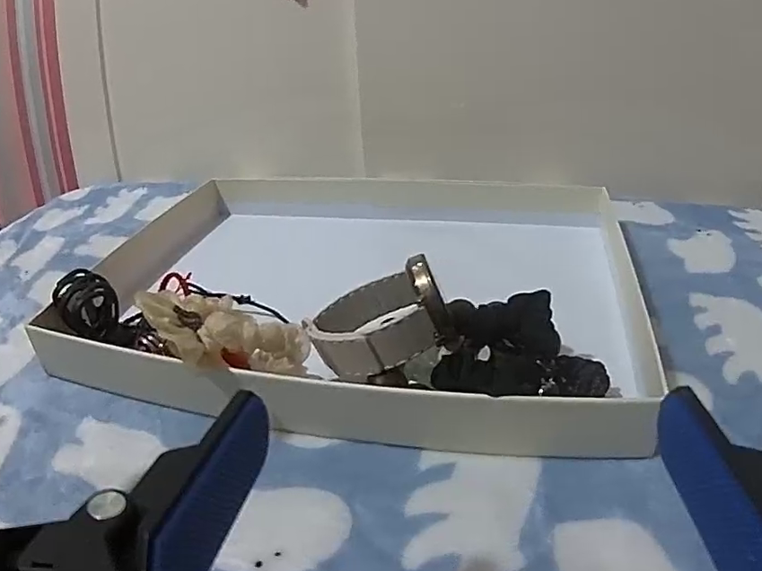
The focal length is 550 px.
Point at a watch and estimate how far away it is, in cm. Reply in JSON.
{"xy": [356, 347], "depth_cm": 23.4}
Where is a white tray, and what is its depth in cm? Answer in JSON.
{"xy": [286, 242], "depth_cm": 40.6}
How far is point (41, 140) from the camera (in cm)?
123.2
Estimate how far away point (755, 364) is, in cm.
26.1
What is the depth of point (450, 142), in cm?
50.4
